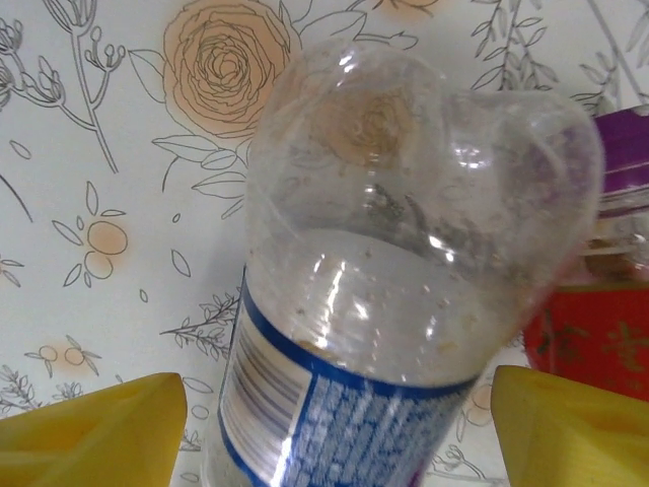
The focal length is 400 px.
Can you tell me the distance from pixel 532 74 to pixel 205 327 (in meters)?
0.13

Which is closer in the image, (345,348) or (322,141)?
(345,348)

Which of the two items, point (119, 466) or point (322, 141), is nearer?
point (119, 466)

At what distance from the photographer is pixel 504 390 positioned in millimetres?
85

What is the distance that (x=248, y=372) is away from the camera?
0.08 m

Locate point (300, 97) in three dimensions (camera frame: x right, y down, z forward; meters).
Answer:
(-0.008, -0.042, 0.113)

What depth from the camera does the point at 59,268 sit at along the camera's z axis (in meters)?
0.13

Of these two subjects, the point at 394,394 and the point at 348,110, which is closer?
the point at 394,394

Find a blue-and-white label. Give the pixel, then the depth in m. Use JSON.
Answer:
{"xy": [340, 431], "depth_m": 0.073}

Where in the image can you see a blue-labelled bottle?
(406,254)

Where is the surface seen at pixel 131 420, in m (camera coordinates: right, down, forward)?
(-0.036, 0.033, 0.072)

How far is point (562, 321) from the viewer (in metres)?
0.10

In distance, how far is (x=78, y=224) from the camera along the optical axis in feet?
0.41

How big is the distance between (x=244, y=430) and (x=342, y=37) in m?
0.10

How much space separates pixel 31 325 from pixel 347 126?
0.413 ft

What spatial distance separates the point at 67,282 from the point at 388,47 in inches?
4.94

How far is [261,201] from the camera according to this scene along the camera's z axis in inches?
4.68

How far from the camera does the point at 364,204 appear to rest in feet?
0.38

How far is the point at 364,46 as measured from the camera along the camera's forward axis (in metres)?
0.11
